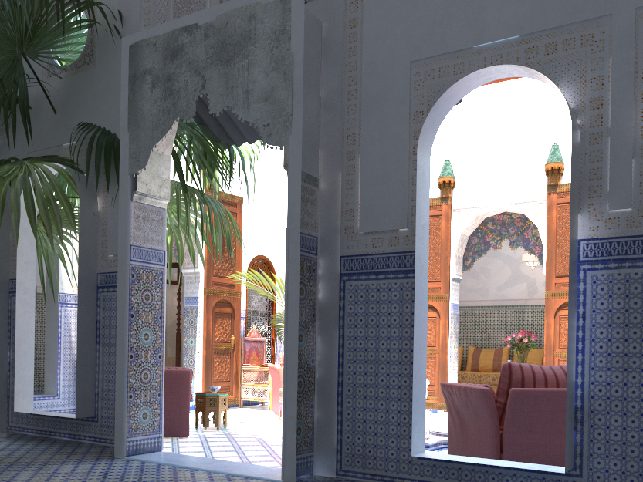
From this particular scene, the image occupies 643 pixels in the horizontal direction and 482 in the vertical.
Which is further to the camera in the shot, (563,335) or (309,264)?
(563,335)

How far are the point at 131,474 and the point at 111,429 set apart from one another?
1018mm

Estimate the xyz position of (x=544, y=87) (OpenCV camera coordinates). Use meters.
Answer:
(2.41, -1.63, 7.76)

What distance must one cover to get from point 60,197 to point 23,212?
0.47 metres

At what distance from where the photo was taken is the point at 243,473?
3.23m

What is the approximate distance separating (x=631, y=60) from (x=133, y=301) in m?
2.68

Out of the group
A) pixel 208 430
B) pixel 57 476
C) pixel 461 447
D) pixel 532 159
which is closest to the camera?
pixel 57 476

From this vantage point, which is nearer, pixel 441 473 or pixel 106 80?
pixel 441 473

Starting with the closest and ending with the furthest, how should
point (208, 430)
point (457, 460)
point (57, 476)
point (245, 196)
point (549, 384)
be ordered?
point (457, 460)
point (57, 476)
point (549, 384)
point (208, 430)
point (245, 196)

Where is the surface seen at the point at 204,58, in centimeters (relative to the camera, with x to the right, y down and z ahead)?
(-61, -93, 368)

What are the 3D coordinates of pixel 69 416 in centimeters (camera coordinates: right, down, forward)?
(-163, 112, 421)

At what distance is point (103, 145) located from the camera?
4.47 m

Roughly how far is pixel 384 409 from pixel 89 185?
8.21ft

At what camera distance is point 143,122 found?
3.86 metres

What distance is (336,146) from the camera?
3.53 metres

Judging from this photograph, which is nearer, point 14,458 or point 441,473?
point 441,473

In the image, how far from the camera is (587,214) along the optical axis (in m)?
2.82

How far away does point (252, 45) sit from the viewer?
3.51m

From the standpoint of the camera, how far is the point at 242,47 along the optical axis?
3.54 meters

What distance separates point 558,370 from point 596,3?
176 cm

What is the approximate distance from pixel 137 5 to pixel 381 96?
6.29 feet

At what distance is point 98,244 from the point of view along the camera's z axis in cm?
439

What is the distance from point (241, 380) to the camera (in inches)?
314
